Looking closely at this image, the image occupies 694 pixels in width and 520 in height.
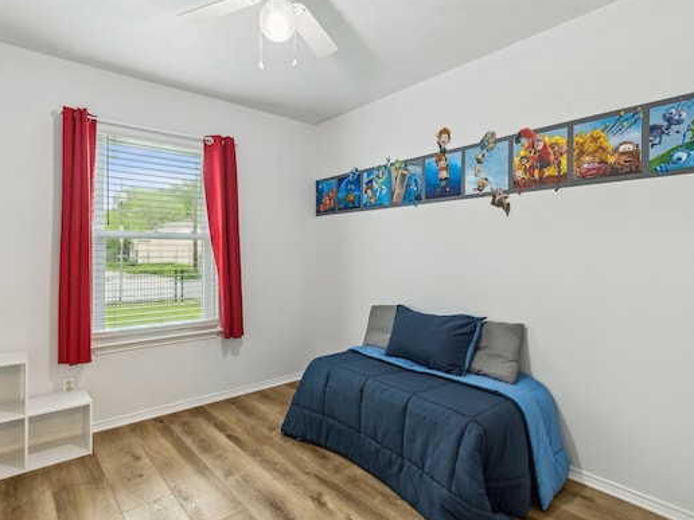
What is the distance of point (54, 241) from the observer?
8.55 feet

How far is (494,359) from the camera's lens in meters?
2.40

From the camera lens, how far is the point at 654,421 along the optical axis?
2010 millimetres

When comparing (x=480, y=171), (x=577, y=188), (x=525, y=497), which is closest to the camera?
(x=525, y=497)

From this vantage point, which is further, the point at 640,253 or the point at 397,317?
the point at 397,317

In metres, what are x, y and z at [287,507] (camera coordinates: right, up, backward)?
(-0.31, -1.25, -1.99)

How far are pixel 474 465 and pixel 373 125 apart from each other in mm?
2722

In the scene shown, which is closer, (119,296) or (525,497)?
(525,497)

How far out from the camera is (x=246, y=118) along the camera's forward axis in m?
3.55

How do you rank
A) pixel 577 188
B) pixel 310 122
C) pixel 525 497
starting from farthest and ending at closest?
pixel 310 122 > pixel 577 188 > pixel 525 497

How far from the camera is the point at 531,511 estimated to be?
78.3 inches

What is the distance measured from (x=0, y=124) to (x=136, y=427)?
7.32 feet

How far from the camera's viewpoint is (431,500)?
1887 millimetres

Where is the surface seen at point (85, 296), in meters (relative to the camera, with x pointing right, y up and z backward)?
(-1.78, -0.25, -2.62)

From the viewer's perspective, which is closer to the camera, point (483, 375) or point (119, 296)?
point (483, 375)

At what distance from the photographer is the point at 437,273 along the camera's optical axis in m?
2.96

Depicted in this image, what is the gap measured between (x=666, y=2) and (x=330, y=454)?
10.0 ft

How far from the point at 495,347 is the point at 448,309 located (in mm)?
508

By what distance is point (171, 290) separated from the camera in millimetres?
3199

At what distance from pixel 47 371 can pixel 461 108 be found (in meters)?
3.37

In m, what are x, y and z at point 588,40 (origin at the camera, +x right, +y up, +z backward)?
(1.34, 1.22, -2.21)

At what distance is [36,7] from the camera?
2074 millimetres

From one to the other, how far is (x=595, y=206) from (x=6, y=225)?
3.54 metres
